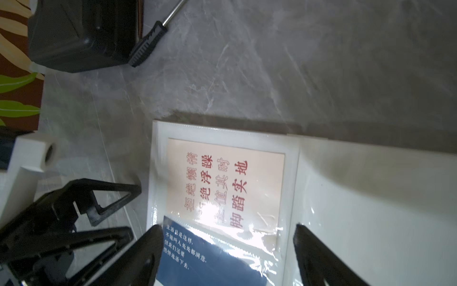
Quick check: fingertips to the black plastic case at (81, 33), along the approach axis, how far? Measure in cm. Approximately 16.7 centimetres.
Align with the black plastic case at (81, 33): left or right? Left.
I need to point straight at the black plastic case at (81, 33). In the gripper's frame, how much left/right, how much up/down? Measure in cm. 18.1 centimetres left, 11.2 centimetres up.
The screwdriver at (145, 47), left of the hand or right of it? Left.
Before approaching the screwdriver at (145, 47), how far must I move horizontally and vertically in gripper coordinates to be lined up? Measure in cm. 11.5 centimetres left, 9.9 centimetres up.
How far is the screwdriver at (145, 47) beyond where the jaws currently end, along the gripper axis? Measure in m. Approximately 0.188 metres.
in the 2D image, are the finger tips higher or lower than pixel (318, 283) Higher.
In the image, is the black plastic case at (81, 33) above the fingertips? Yes.
